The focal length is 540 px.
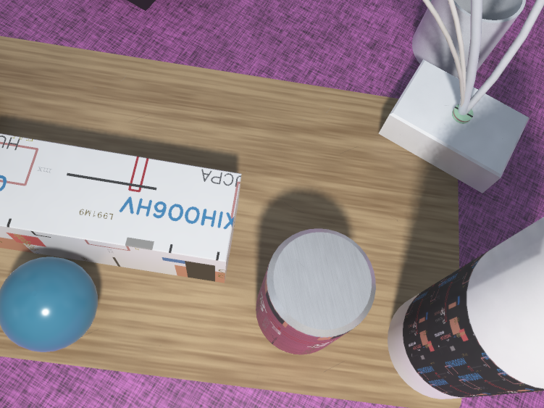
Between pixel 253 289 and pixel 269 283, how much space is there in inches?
4.32

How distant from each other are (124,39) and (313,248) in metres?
0.32

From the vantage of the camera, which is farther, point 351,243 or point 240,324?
point 240,324

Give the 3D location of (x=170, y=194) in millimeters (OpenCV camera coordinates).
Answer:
(-78, -7, 412)

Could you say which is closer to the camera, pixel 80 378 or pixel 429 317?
pixel 429 317

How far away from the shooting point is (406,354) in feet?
1.35

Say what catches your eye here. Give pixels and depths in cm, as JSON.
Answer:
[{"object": "ball", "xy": [46, 304], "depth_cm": 37.2}, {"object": "can", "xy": [314, 290], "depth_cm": 35.2}]

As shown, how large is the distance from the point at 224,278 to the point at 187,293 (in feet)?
0.12

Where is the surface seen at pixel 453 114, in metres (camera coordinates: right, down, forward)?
(0.168, -0.082, 0.496)

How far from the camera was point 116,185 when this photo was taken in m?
0.41

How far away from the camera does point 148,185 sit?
0.41 m

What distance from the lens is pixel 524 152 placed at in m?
0.54

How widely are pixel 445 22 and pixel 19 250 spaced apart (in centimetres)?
43.3

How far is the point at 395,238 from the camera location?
490 millimetres

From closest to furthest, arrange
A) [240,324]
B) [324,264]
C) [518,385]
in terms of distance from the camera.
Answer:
[518,385] < [324,264] < [240,324]

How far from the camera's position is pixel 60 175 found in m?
0.41

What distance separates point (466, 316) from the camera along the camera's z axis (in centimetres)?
31.1

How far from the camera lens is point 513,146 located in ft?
1.62
